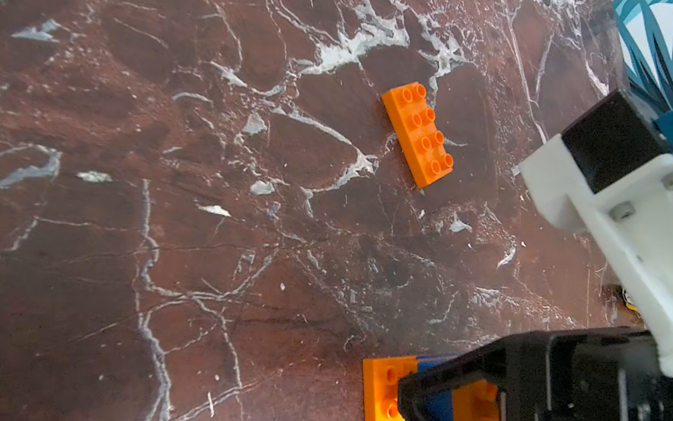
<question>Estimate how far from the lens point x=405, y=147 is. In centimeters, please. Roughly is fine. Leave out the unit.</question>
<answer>28</answer>
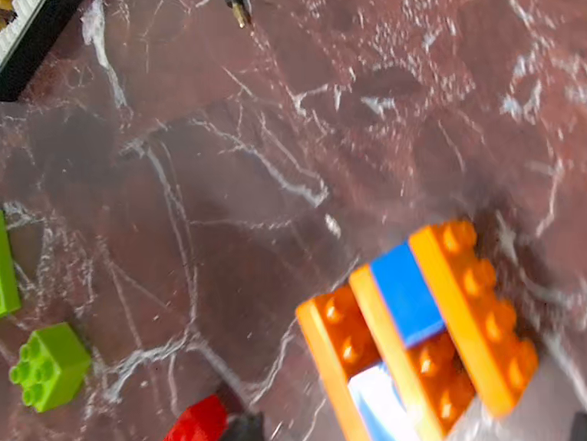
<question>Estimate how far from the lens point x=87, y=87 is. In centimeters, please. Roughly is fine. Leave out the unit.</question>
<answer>35</answer>
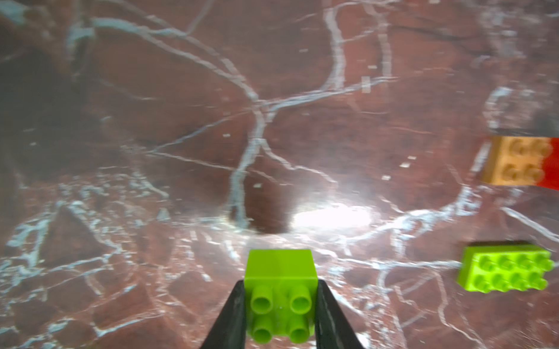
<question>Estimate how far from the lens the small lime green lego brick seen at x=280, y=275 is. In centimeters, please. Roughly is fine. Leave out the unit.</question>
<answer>9</answer>
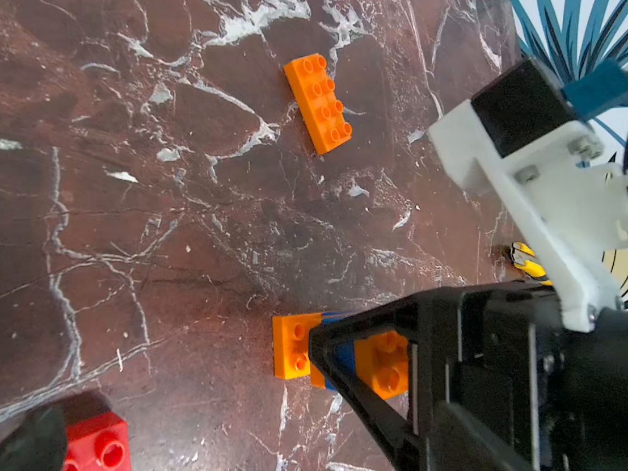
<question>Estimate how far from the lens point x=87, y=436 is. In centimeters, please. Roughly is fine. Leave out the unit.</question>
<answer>13</answer>
